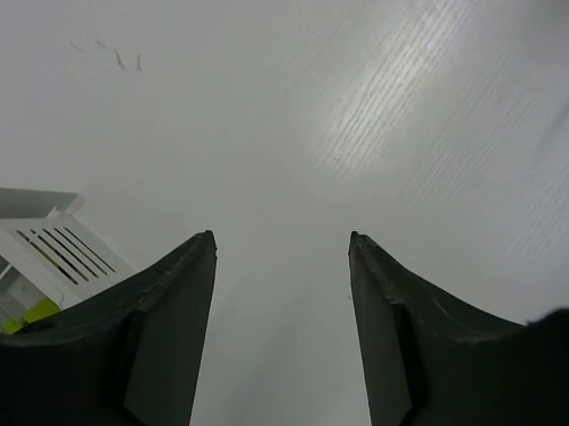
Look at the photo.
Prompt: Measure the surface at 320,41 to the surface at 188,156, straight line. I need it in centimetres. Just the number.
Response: 14.4

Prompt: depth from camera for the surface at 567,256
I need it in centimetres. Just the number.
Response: 34.1

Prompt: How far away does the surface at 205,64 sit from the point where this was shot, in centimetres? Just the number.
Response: 36.5

